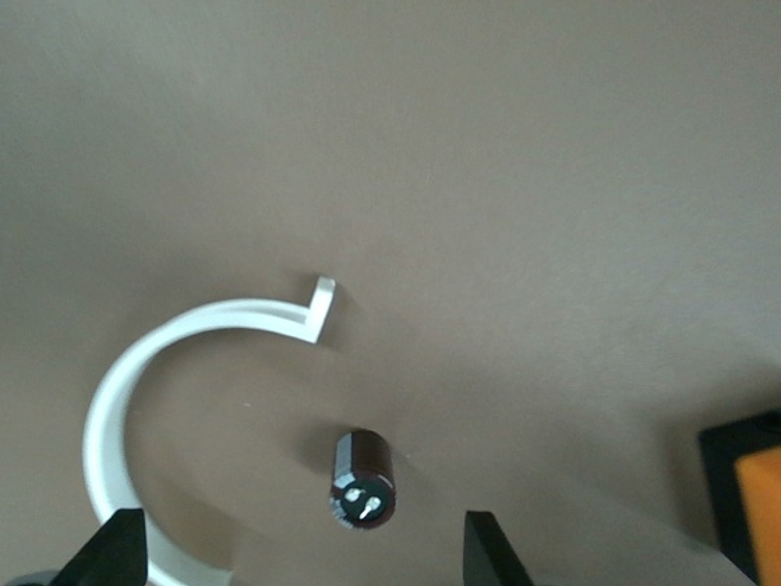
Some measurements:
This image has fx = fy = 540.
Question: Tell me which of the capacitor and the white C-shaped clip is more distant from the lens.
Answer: white C-shaped clip

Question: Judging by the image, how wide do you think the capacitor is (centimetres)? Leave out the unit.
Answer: 2.6

